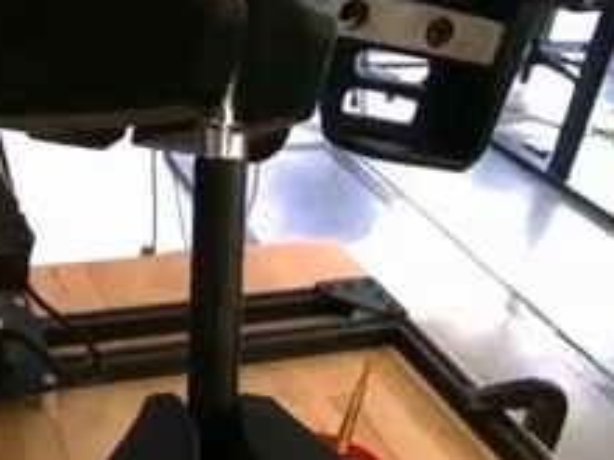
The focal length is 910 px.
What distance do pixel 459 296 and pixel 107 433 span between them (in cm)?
217.5

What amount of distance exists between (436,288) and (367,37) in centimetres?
258.3

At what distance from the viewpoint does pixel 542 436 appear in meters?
0.735

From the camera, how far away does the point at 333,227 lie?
298.2 centimetres

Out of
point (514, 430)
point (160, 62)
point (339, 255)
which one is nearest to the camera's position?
point (160, 62)

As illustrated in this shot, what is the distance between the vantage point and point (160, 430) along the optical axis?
9.0cm

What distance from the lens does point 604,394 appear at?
2401 mm

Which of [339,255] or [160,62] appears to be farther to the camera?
[339,255]

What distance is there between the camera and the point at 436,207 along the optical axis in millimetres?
3257

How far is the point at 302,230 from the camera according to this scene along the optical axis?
2.921 meters

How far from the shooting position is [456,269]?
9.425 ft

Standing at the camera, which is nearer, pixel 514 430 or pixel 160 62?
pixel 160 62

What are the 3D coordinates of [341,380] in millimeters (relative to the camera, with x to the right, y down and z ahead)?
(26, 123, 749)

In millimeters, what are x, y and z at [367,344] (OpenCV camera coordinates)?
(48, 99, 797)

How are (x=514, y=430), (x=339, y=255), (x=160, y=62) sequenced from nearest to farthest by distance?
(x=160, y=62) → (x=514, y=430) → (x=339, y=255)

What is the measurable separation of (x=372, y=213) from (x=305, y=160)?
431 mm

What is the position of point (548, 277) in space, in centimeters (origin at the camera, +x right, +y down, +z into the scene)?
(71.4, 14.9, 293.8)

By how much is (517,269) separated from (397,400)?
2.273m

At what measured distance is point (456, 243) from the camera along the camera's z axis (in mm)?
3033

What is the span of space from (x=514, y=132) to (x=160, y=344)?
338.4 cm

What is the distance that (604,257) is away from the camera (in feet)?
10.254
